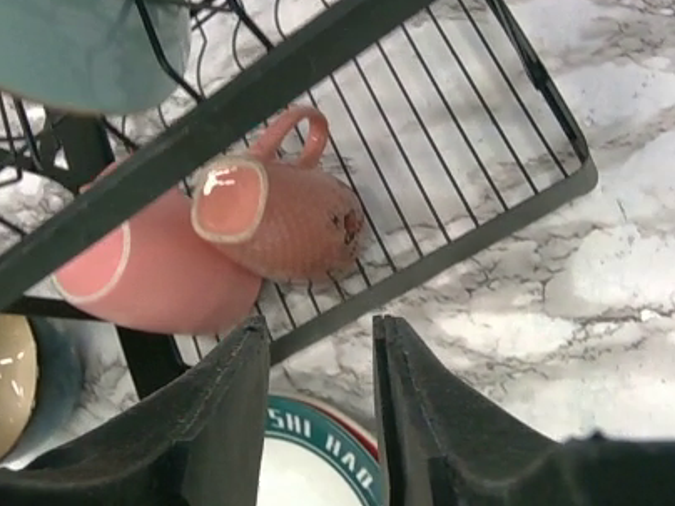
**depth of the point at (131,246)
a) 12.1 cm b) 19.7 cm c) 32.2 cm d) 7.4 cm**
c) 32.2 cm

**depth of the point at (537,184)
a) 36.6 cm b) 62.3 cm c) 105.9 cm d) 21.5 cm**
a) 36.6 cm

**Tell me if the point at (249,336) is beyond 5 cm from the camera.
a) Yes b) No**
a) Yes

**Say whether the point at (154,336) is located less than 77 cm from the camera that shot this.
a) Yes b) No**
a) Yes

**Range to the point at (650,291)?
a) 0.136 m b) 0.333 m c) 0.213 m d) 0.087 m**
b) 0.333 m

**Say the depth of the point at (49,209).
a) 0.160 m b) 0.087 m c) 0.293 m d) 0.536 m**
d) 0.536 m

